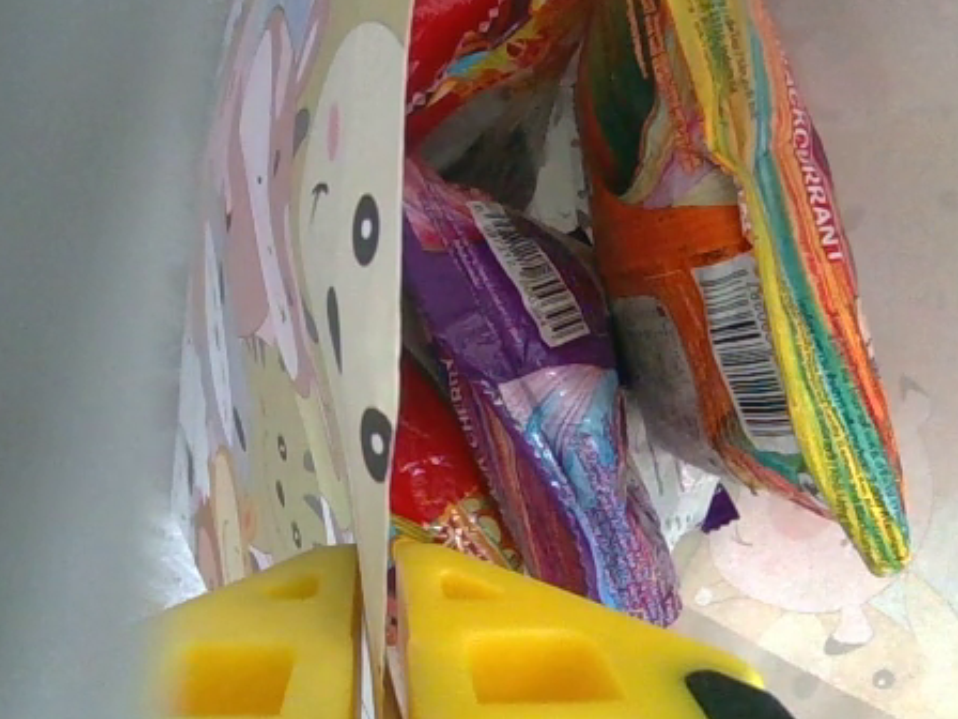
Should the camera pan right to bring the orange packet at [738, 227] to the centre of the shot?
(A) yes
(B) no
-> A
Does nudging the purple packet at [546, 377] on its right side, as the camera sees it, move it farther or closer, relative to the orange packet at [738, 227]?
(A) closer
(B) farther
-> B
